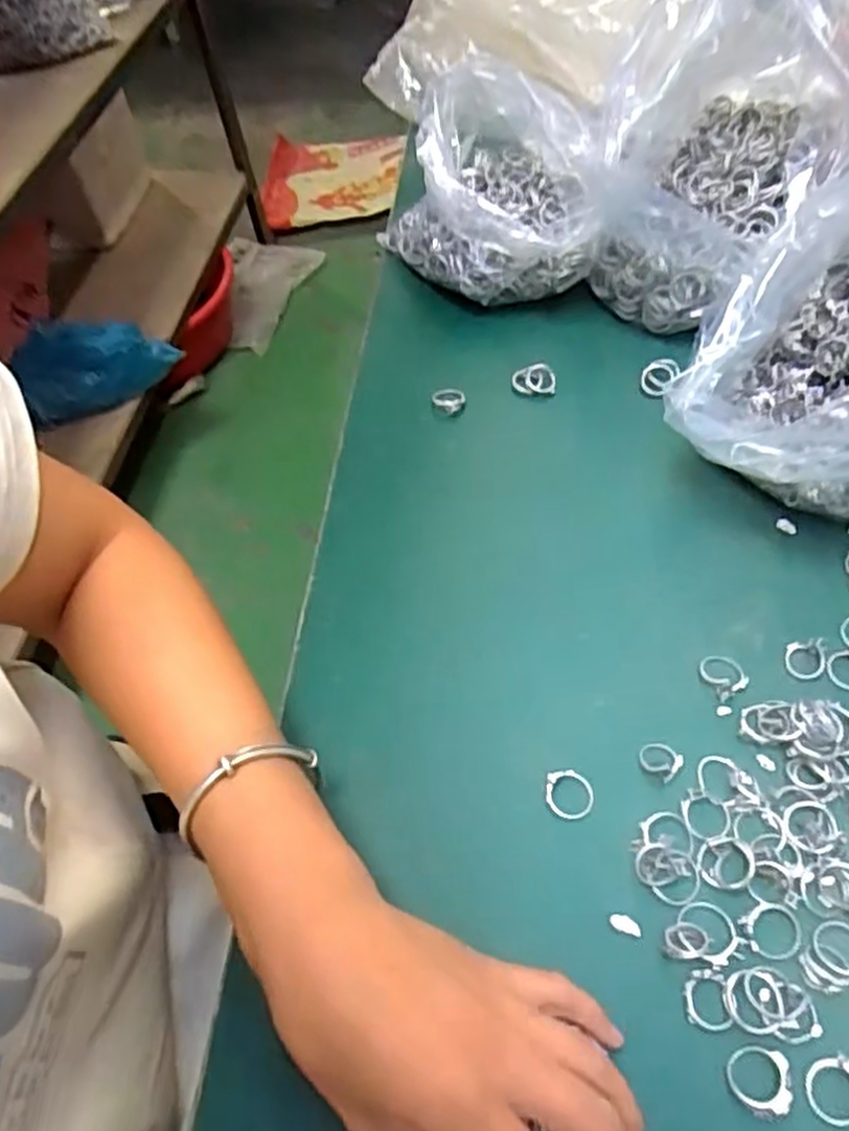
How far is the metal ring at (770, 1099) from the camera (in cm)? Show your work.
Opposite edges: (759, 1045), (759, 1117)
True size ≈ 2.6 cm
Apparent size = 1117 - 1045 = 72 px
Focal length ≈ 750 px
Distance from the camera = focal length · true size / apparent size = 750 · 2.6 / 72 = 27.1 cm
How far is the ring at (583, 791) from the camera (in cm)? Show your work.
Opposite edges: (569, 769), (569, 822)
True size ≈ 2.4 cm
Apparent size = 822 - 769 = 53 px
Distance from the camera = focal length · true size / apparent size = 750 · 2.4 / 53 = 34.0 cm
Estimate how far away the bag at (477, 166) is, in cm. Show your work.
Opposite edges: (485, 56), (485, 306)
True size ≈ 17.5 cm
Apparent size = 306 - 56 = 250 px
Distance from the camera = focal length · true size / apparent size = 750 · 17.5 / 250 = 52.5 cm
